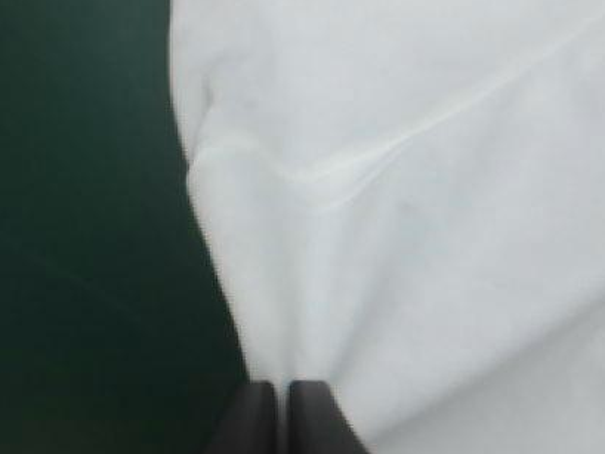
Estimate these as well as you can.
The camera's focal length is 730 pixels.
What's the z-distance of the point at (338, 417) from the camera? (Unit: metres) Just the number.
0.10
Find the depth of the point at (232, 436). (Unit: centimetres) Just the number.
10
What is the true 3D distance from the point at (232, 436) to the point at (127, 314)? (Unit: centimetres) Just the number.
15
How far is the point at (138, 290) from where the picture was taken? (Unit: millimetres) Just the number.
236
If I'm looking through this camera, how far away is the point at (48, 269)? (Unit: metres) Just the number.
0.24
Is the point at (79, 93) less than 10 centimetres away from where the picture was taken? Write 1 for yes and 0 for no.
0
